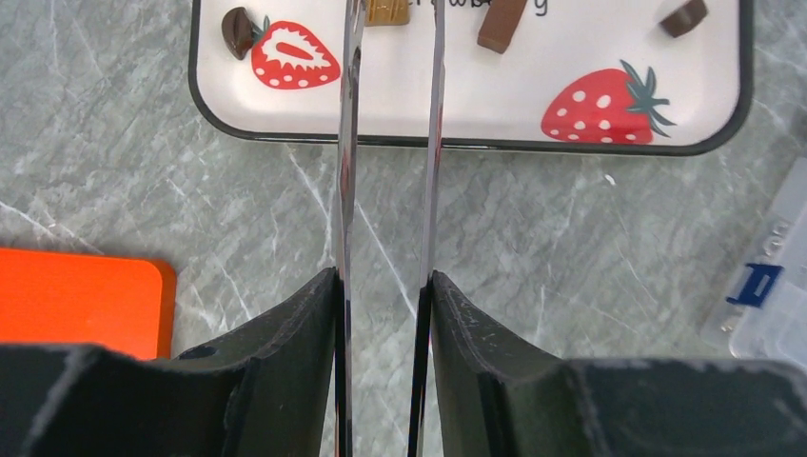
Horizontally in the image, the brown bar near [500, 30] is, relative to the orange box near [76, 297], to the right.
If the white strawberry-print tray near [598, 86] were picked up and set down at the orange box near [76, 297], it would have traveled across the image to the left.
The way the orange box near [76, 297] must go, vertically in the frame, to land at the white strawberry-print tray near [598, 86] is up.
